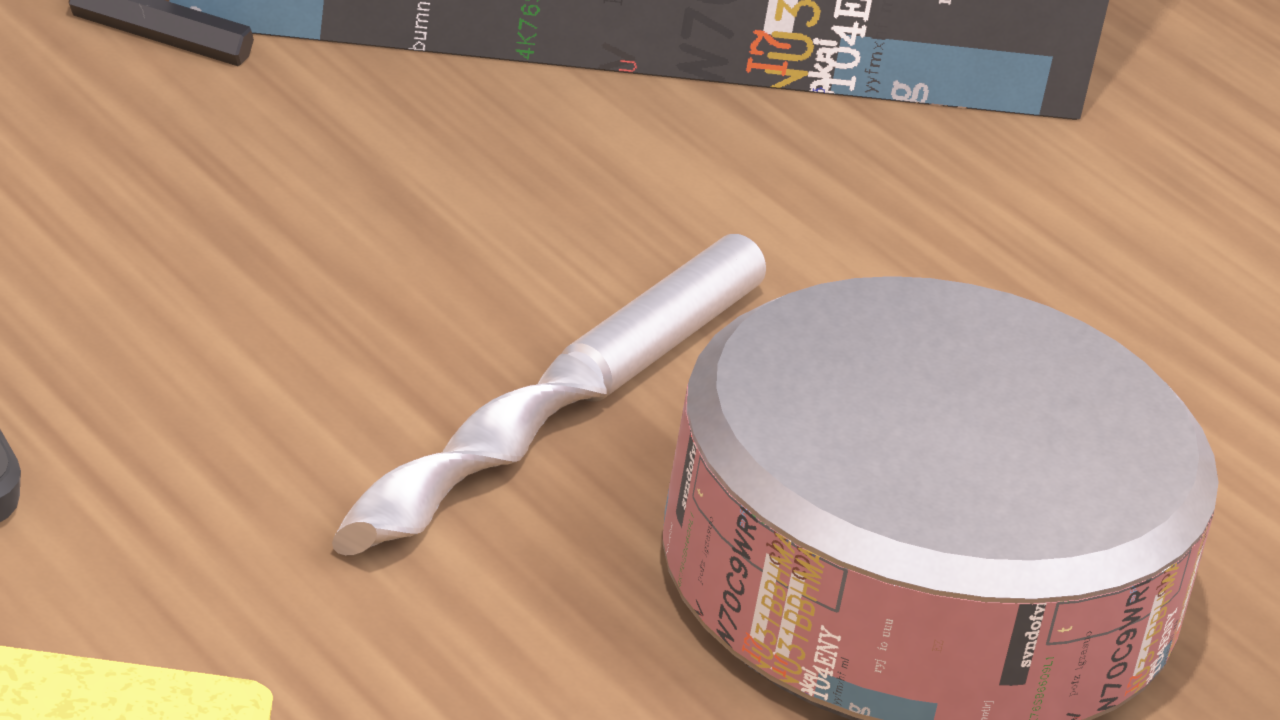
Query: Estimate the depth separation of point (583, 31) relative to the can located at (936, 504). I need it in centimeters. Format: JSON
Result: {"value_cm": 16.3}
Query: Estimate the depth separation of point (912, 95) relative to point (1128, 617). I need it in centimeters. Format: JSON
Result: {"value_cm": 17.2}
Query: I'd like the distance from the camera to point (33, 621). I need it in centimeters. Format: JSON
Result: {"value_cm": 52.9}
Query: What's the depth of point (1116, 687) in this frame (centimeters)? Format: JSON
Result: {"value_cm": 53.8}
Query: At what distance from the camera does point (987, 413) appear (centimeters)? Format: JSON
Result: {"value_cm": 54.9}
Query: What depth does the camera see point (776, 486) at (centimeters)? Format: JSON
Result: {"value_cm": 52.5}
